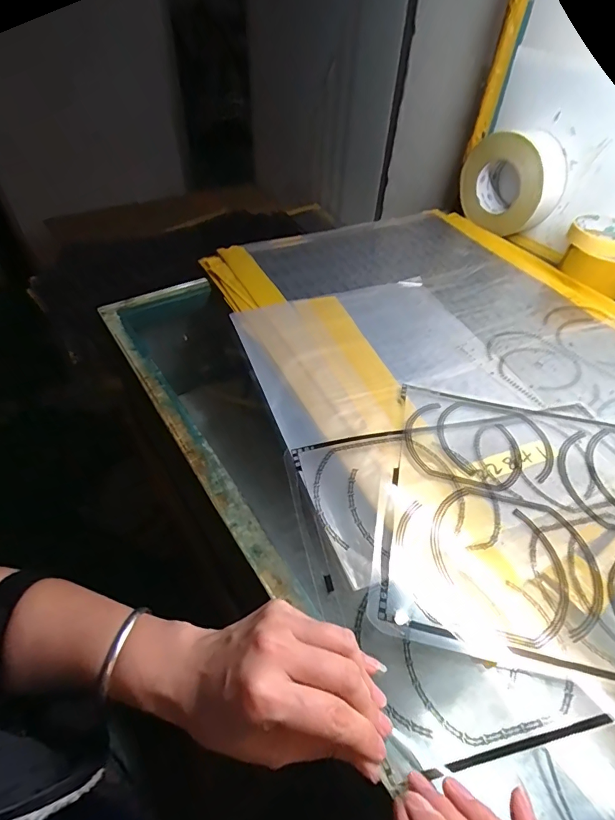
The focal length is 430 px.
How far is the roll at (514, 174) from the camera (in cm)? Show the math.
Opposite edges: (459, 184), (565, 183)
Physical size ≈ 16.1 cm
Size in the image = √((565 − 459)² + (184 − 183)²) = 106 px
Distance = focal length × physical size / size in the image = 430 × 16.1 / 106 = 65.3 cm
